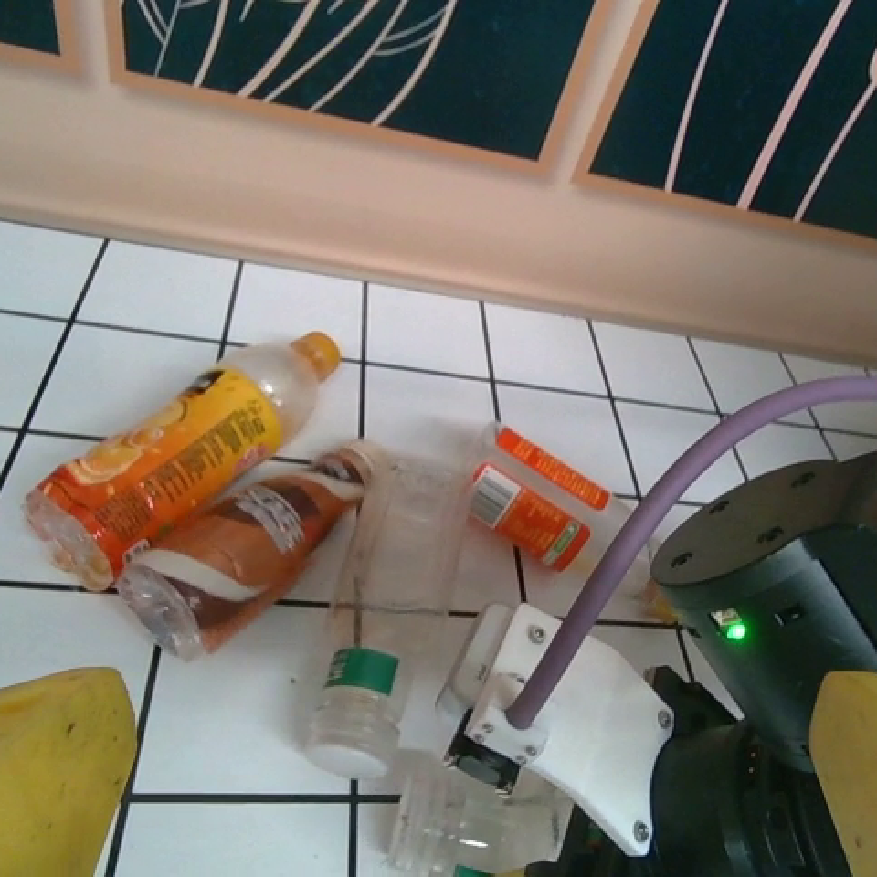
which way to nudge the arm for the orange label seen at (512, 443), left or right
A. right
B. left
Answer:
A
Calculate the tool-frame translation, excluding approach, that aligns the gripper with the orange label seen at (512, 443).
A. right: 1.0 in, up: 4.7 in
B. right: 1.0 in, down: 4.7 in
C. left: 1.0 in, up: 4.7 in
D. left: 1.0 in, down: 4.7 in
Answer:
B
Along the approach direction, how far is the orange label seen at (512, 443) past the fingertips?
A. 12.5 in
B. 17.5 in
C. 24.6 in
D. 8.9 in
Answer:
A
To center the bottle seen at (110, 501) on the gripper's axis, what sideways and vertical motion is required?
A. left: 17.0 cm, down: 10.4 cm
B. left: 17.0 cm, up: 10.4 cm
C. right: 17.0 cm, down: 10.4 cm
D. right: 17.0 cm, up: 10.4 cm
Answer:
A
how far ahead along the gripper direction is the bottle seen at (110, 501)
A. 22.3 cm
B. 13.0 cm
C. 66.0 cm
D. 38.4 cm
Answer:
A
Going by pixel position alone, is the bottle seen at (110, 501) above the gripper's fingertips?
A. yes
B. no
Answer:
A
